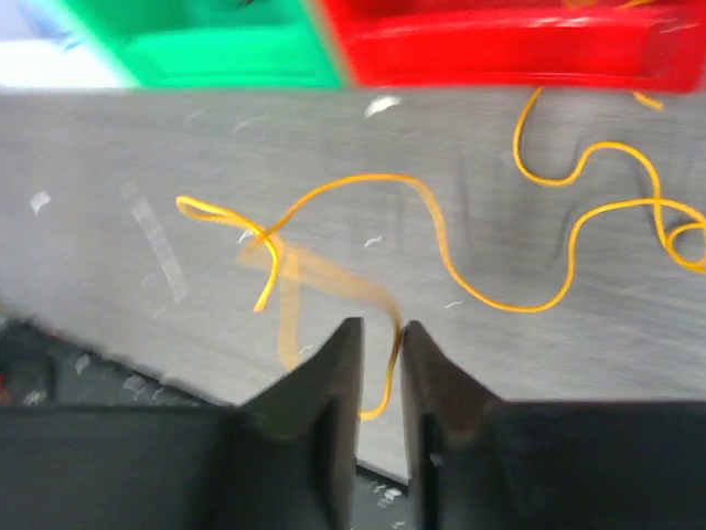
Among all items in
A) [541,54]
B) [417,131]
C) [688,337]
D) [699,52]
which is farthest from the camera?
[417,131]

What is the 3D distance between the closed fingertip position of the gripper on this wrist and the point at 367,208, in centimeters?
9.5

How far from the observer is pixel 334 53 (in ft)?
0.572

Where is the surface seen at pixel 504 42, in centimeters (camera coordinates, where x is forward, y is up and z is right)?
(14.6, 7.0, 4.8)

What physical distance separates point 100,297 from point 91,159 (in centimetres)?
9.7

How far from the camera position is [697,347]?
0.174 m

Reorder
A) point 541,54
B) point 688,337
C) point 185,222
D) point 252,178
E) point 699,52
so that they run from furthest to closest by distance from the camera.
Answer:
1. point 185,222
2. point 252,178
3. point 688,337
4. point 541,54
5. point 699,52

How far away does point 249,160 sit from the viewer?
0.853ft

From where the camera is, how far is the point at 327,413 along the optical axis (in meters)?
0.075

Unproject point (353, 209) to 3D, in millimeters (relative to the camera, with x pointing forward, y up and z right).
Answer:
(235, 27, 1)

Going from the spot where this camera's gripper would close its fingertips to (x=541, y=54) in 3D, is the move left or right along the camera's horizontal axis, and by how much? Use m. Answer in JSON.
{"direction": "right", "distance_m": 0.050}

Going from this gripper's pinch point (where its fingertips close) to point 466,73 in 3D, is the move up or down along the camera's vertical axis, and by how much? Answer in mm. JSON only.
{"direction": "up", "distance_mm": 86}

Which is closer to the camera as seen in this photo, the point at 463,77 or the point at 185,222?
the point at 463,77

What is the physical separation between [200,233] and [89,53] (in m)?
0.105

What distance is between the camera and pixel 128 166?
0.308 meters

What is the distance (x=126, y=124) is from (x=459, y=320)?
232mm

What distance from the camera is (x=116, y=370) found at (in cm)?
36.6

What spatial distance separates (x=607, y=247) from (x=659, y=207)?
24mm

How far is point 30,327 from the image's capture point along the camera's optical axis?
413 millimetres

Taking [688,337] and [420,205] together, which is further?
[420,205]

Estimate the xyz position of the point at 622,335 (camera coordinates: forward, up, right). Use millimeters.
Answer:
(186, -29, 111)

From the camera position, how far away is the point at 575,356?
0.198 meters

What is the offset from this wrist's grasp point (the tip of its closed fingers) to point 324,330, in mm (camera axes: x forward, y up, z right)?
(112, -16, -23)

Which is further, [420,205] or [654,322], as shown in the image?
[420,205]

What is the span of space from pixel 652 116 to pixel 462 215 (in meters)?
0.081

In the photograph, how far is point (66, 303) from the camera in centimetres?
37.7

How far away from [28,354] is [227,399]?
213 millimetres
